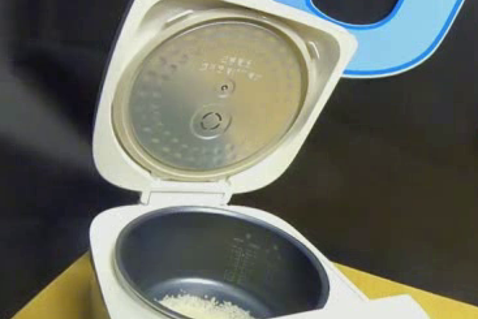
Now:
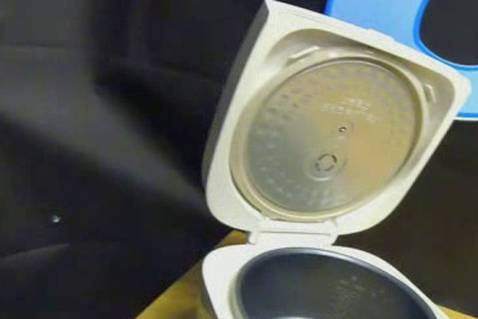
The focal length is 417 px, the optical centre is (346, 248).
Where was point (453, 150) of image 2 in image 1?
[349, 109]
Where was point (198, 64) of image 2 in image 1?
[104, 39]
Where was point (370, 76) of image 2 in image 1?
[249, 35]
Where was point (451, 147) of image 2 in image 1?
[345, 106]
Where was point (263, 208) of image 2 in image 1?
[153, 169]
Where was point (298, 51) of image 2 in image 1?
[175, 15]
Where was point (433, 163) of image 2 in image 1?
[325, 120]
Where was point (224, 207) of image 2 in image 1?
[113, 169]
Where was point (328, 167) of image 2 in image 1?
[214, 125]
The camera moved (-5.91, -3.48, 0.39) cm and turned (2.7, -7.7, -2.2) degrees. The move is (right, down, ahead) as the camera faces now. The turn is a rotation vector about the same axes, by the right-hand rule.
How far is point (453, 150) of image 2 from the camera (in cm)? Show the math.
Match in image 1: (349, 109)
Lens distortion: too large to triangulate
Depth ≈ 51.9 cm
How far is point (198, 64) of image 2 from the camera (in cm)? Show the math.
Match in image 1: (104, 39)
Lens distortion: too large to triangulate
Depth ≈ 48.6 cm
